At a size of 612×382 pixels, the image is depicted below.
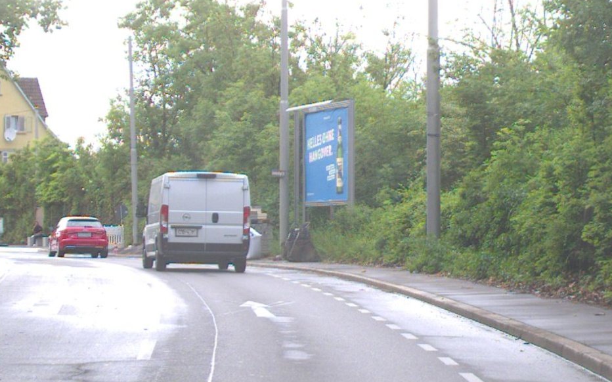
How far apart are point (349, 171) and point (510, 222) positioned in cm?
2244

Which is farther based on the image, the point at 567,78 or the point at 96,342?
the point at 567,78

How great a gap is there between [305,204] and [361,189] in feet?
12.2

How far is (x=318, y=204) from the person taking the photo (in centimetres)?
6591

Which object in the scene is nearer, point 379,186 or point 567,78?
point 567,78

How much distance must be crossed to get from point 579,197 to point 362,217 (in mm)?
25307

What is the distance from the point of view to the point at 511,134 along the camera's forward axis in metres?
44.4

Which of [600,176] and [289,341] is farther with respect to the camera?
[600,176]

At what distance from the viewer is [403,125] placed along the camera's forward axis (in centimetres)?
6352

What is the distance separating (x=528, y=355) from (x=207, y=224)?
2872 centimetres

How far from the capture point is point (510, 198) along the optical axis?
133ft

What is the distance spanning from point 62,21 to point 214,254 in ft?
20.2

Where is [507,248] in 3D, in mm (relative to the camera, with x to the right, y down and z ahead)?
(3527, 1002, 39268)

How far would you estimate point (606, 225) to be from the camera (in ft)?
103

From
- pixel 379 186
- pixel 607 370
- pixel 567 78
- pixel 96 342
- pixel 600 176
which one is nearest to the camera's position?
pixel 607 370

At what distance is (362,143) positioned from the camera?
61.9 metres

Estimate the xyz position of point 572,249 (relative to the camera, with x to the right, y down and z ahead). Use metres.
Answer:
(4.05, 0.88, 34.12)

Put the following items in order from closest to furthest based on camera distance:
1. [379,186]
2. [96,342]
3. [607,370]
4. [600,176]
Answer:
[607,370]
[96,342]
[600,176]
[379,186]

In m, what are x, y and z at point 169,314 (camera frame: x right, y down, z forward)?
(-1.66, 1.49, 27.36)

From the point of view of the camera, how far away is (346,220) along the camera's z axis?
60.4m

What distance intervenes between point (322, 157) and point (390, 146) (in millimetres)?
2209

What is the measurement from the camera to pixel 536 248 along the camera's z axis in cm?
3794

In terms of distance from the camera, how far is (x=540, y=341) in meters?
23.3
